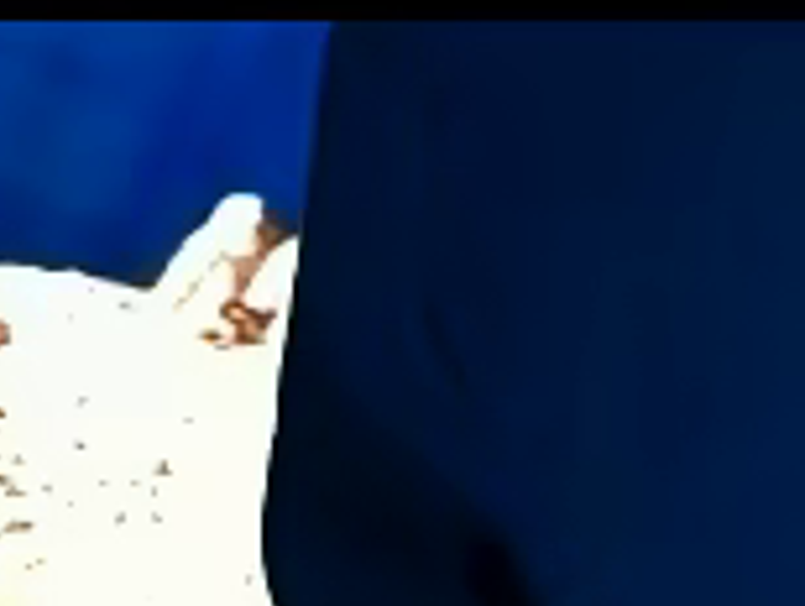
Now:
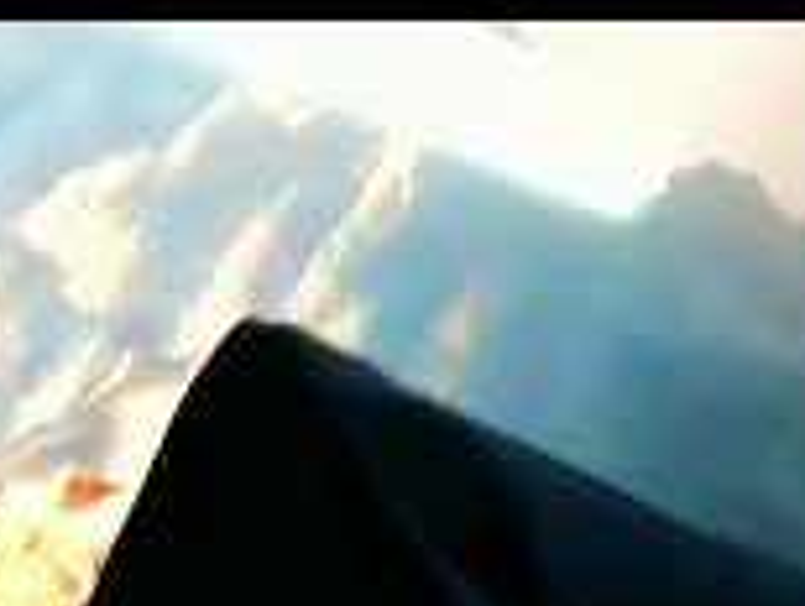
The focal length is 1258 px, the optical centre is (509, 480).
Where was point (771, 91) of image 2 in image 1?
out of view
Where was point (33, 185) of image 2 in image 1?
out of view
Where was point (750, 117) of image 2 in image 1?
out of view
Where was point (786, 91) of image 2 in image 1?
out of view
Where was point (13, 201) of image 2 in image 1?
out of view
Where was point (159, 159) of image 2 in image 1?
out of view
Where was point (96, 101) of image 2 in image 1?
out of view
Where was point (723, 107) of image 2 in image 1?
out of view
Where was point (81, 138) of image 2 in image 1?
out of view
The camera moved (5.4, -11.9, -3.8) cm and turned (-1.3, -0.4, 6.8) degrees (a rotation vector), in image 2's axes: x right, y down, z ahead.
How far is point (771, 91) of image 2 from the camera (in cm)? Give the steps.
In image 1: out of view, so can't triangulate
Depth ≈ 30.0 cm
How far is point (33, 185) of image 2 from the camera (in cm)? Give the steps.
In image 1: out of view, so can't triangulate
Depth ≈ 23.6 cm
